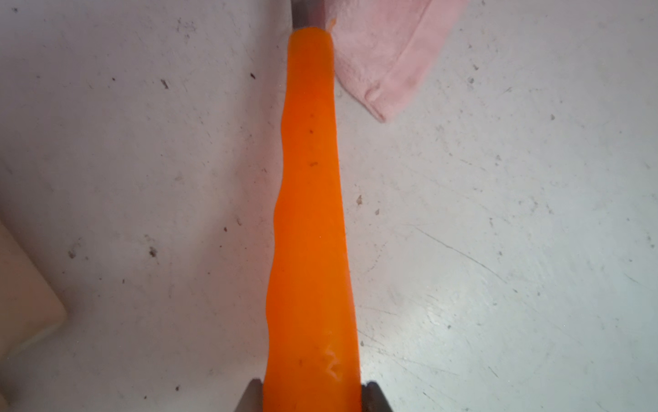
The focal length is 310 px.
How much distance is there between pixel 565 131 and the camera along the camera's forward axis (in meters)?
0.158

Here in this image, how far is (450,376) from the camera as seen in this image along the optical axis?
142 mm

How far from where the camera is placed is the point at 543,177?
0.507ft

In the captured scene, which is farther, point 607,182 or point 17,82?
point 607,182

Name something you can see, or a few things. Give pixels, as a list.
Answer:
- orange sickle handle (309, 250)
- orange-handled sickle (309, 221)

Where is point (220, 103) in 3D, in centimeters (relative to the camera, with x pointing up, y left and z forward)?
(4.0, 4.6, 12.8)

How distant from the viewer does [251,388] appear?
0.276 feet

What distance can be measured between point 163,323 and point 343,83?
0.403 ft

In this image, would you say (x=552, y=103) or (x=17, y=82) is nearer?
(x=17, y=82)

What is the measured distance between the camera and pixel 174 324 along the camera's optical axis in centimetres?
12.1

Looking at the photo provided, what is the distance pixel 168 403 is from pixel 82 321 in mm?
47

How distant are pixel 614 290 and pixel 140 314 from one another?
0.222m

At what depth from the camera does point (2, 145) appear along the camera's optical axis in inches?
4.40

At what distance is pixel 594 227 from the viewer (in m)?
0.159

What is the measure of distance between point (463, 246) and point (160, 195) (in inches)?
5.33

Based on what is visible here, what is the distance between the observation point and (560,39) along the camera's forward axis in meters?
0.159

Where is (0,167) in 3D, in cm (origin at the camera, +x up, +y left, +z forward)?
(1.4, 12.9, 11.1)

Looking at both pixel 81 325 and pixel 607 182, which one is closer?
pixel 81 325
